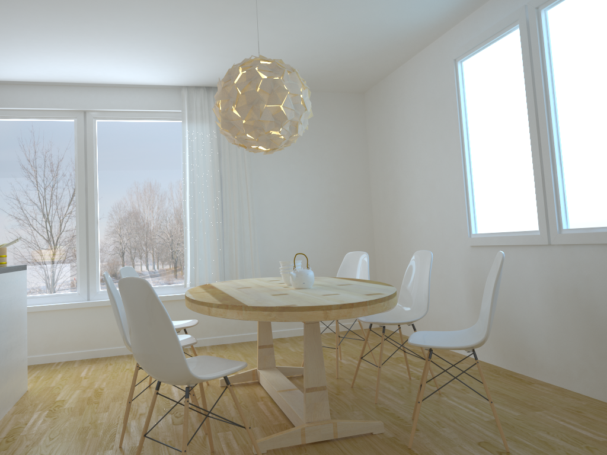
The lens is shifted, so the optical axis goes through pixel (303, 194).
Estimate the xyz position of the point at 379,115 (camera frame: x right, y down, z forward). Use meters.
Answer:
(0.84, -0.87, 5.78)

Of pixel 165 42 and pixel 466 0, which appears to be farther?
pixel 165 42

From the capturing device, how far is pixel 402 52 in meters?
4.87

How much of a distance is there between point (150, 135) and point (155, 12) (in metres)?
1.97

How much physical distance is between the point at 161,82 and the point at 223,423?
3.52m

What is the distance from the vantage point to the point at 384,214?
18.8 ft

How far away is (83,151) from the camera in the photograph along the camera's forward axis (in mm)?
5307

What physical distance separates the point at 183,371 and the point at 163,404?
1569mm

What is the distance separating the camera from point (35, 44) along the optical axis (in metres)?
4.20

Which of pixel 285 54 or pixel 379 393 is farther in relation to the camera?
pixel 285 54

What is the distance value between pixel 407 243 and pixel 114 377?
115 inches

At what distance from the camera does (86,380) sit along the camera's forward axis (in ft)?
13.8

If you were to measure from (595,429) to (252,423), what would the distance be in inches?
69.9

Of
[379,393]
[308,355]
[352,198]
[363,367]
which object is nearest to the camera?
[308,355]

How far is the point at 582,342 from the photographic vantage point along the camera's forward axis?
3.12 metres

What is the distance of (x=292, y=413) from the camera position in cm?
288

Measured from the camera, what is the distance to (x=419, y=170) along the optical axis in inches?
195

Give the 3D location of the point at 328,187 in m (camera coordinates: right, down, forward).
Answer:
(0.28, -0.08, 5.93)

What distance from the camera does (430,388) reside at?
3432mm

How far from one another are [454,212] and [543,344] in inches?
51.6

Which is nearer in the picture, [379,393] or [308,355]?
[308,355]

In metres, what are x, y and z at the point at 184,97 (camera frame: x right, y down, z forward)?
(-1.26, -1.03, 5.55)

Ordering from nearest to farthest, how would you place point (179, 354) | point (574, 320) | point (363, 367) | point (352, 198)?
1. point (179, 354)
2. point (574, 320)
3. point (363, 367)
4. point (352, 198)
